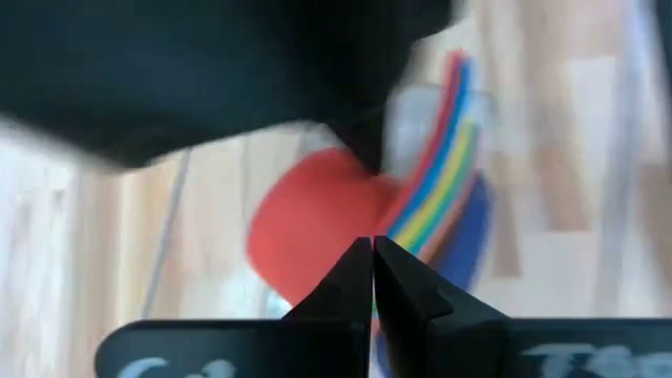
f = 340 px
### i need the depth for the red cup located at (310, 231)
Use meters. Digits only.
0.135

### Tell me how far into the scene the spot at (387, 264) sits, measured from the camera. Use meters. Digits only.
0.084

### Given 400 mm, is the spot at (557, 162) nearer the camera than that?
yes

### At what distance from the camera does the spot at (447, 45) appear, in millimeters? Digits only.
229

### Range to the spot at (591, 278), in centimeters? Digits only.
19.9

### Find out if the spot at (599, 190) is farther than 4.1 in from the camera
yes

